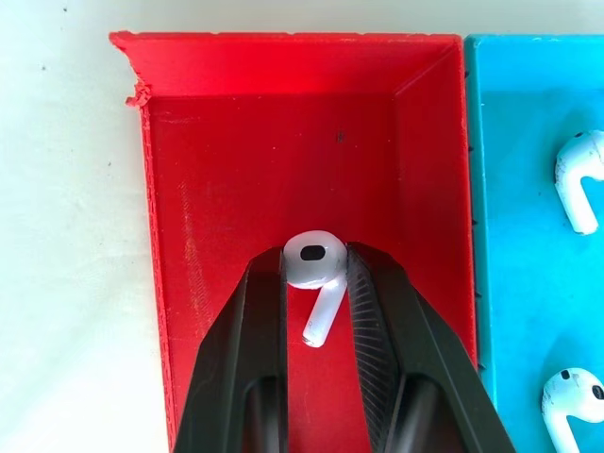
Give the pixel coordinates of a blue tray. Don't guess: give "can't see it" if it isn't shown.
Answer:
x=518, y=188
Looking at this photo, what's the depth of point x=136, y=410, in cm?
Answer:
11.7
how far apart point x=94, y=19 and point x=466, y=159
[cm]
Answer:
11.4
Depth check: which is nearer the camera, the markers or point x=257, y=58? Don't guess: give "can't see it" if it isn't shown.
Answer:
can't see it
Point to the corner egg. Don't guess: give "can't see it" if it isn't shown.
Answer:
can't see it
